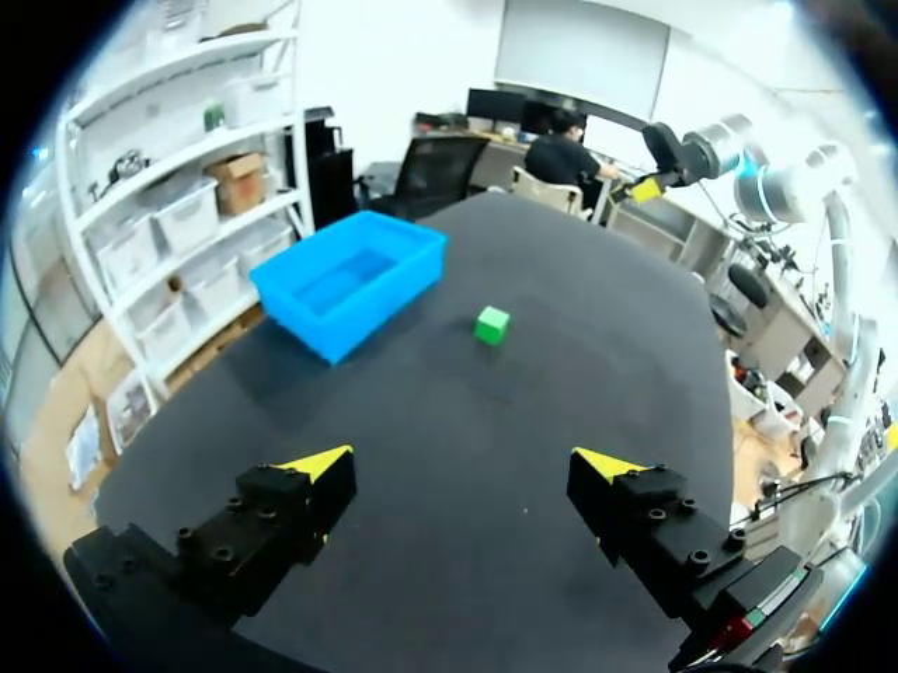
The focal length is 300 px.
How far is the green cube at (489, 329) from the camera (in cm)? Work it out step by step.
Actual span: about 4.4 cm
Opposite edges: (484, 342), (498, 308)
Span in pixels = sqrt((498 - 484)^2 + (342 - 308)^2) = 37 px
Depth = focal length * actual span / span in pixels = 300 * 4.4 / 37 = 35.7 cm
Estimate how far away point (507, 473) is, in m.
0.250
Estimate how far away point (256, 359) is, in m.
0.299
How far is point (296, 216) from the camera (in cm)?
133.1
